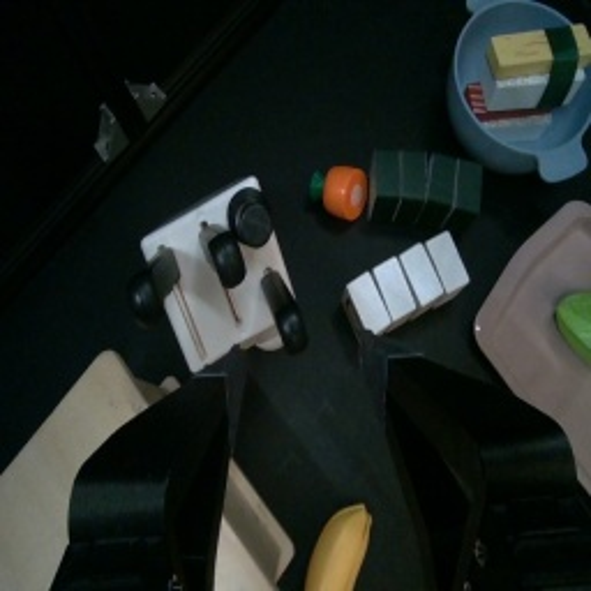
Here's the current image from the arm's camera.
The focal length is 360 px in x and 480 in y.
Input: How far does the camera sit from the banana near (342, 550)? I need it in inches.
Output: 9.9 inches.
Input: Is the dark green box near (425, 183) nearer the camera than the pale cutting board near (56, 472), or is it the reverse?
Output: The pale cutting board.
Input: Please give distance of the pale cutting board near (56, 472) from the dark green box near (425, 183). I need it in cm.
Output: 29.7 centimetres.
